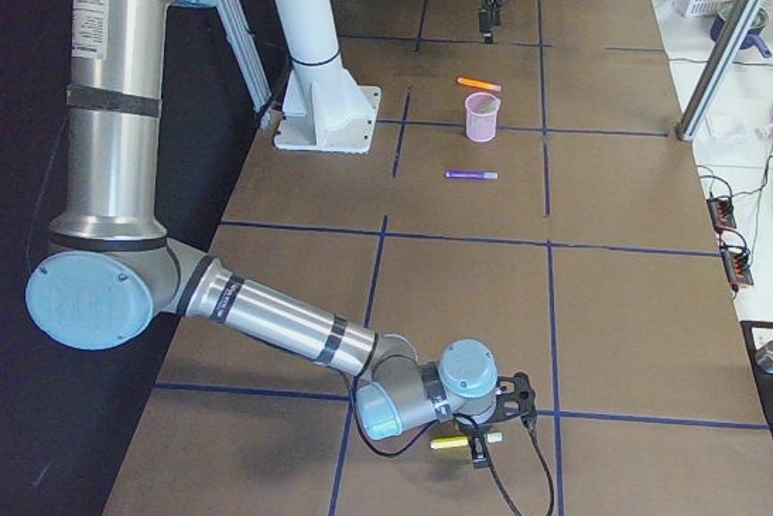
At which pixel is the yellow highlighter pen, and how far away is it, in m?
(454, 441), 0.970 m
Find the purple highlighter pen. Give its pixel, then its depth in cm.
(451, 173), 136.6 cm
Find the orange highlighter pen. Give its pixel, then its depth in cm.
(491, 86), 156.9 cm
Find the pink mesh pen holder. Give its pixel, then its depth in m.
(481, 116), 1.389 m
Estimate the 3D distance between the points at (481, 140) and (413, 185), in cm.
24.3
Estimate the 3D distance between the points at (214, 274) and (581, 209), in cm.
87.5
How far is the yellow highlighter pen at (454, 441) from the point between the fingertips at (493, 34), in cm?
105.9
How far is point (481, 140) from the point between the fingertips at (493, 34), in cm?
29.0
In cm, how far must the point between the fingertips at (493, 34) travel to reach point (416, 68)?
30.2
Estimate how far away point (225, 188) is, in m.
1.484
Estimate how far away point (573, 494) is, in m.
0.927
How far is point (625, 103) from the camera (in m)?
1.534
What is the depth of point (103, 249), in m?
0.558
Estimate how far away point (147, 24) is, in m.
0.551
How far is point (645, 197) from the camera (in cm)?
132.5
